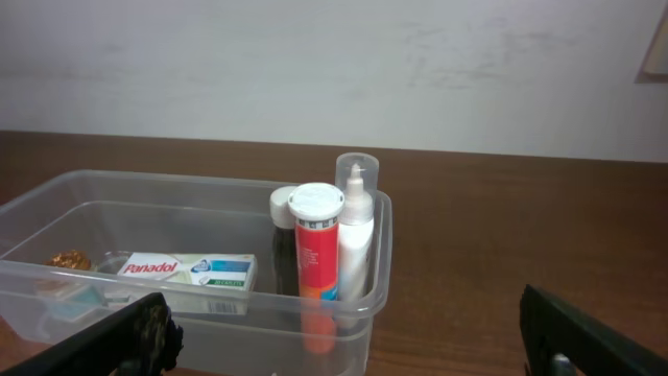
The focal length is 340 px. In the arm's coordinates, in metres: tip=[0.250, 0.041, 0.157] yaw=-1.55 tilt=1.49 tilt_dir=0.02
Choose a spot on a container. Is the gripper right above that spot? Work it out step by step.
Container: pixel (110, 214)
Where the gripper would land: below the image
Offset right in the image ≈ -0.233 m
Offset up in the image ≈ 0.227 m
Image right, in the arm's axes = (cos(yaw), sin(yaw)) = (cos(-1.55), sin(-1.55)) = (0.021, -1.000)
Image up, in the arm's axes = (-sin(yaw), cos(yaw)) = (1.000, 0.021)
Move = offset right · image right + offset up · image up = -0.233 · (0.021, -1.000) + 0.227 · (1.000, 0.021) = (0.222, 0.238) m
Target = tip + move = (0.250, 0.041) + (0.222, 0.238) = (0.472, 0.279) m
Length of the move = √(0.222² + 0.238²) = 0.325 m
Lined up (within 0.02 m)? 0.325 ≥ 0.02, so no
